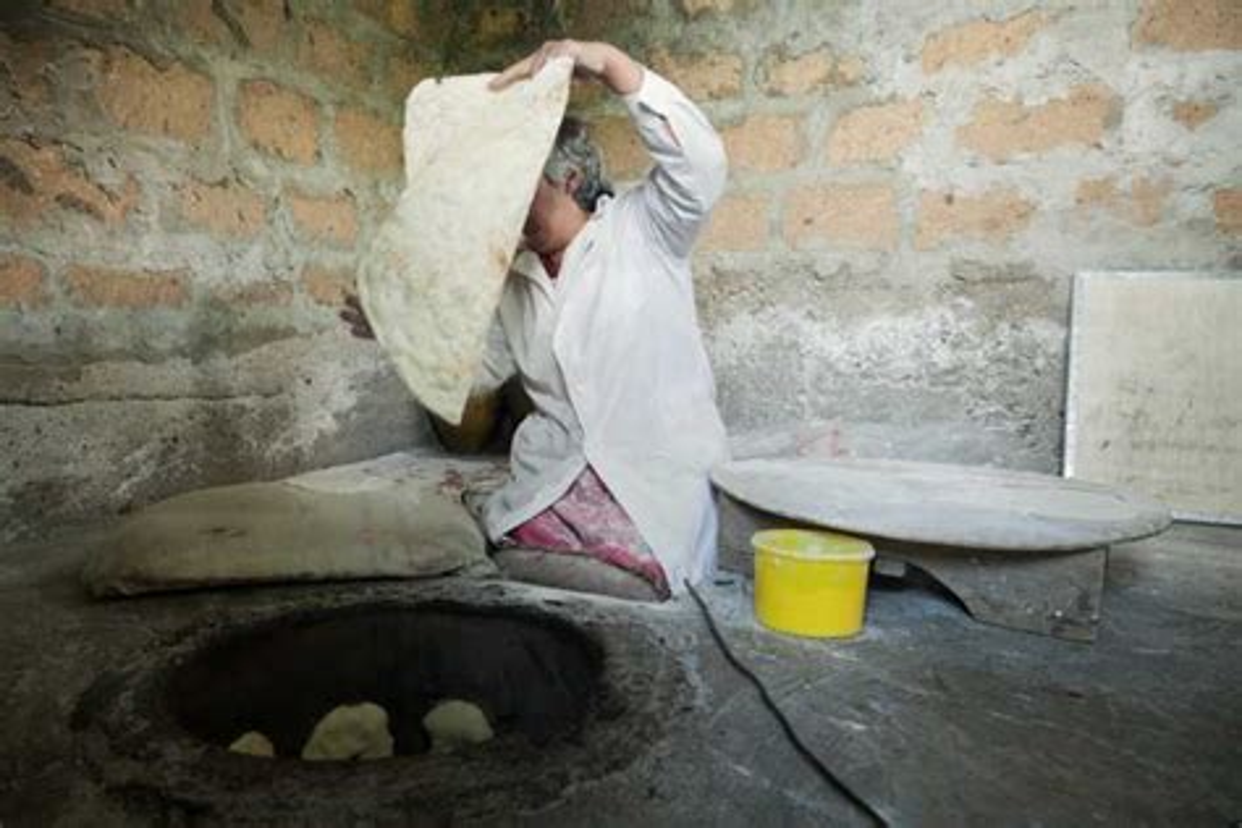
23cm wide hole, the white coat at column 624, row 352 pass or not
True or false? false
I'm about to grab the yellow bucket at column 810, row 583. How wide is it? Close to 19.3cm.
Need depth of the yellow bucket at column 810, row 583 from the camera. The camera is 164.6cm from the yellow bucket at column 810, row 583.
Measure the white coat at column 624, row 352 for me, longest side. I'd guess 99.7cm.
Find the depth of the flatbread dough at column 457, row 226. It's 160.7cm away.
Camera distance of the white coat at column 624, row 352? Its depth is about 190.0cm.
